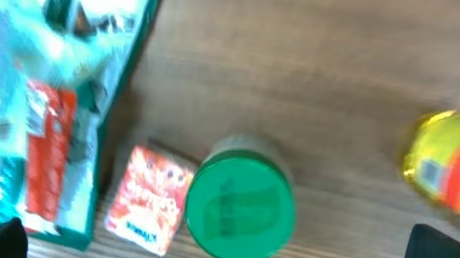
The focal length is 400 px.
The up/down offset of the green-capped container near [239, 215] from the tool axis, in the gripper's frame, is 9 centimeters down.
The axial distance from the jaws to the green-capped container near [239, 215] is 11 centimeters.
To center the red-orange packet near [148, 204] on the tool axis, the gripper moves 5 centimeters left and 12 centimeters down.
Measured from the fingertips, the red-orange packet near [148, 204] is 21 centimeters away.
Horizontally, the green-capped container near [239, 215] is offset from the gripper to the right.
